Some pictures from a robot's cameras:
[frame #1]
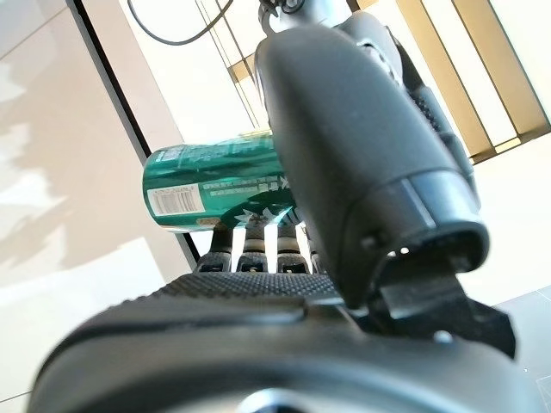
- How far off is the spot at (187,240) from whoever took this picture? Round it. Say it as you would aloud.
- twenty-nine centimetres
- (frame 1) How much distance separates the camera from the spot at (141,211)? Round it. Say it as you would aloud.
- thirty centimetres
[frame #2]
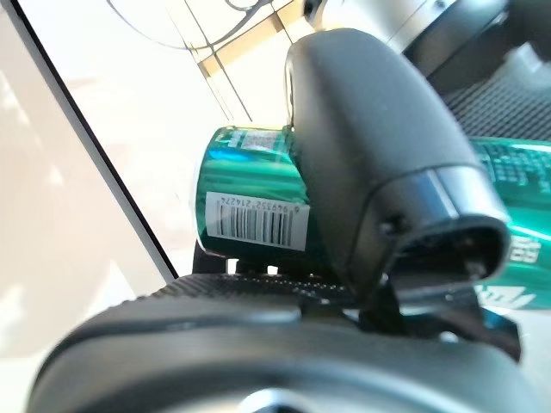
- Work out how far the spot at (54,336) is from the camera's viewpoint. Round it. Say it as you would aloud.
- twenty-eight centimetres
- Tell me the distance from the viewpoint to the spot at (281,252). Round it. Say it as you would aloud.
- eight centimetres
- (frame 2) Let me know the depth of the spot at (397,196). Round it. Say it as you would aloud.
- five centimetres
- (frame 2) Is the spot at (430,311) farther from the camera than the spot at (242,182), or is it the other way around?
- the spot at (242,182)
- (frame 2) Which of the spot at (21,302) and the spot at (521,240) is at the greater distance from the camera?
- the spot at (21,302)
